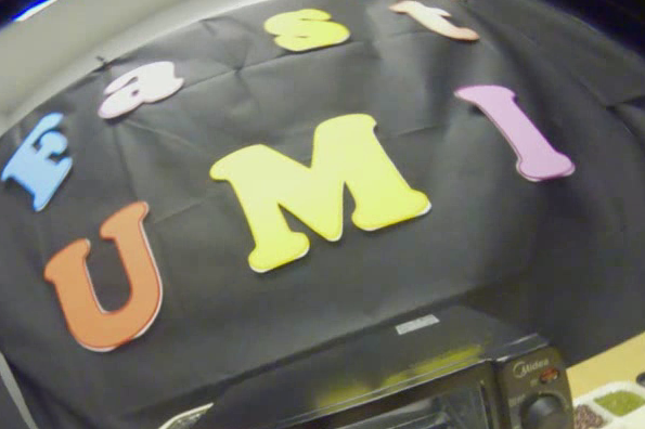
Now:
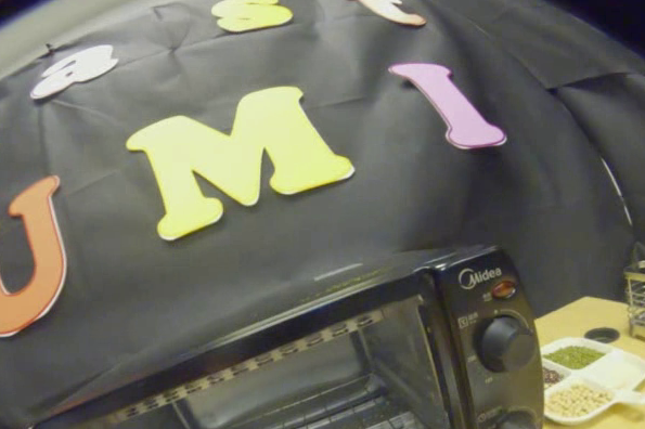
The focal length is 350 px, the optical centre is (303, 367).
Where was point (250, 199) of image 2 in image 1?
[335, 235]
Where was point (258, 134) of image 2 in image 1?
[337, 167]
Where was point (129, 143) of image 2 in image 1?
[212, 172]
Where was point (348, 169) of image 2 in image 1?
[425, 205]
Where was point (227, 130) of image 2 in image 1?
[306, 161]
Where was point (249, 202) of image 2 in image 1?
[334, 237]
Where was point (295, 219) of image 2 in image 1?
[377, 254]
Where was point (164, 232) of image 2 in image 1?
[255, 264]
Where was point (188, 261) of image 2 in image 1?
[278, 290]
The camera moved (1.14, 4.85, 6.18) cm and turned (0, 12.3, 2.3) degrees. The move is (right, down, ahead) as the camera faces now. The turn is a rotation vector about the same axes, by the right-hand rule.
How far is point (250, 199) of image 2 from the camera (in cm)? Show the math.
In image 1: (335, 235)
Lens distortion: too large to triangulate
Estimated depth ≈ 51.1 cm
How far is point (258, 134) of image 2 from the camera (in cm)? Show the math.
In image 1: (337, 167)
Lens distortion: too large to triangulate
Estimated depth ≈ 48.2 cm
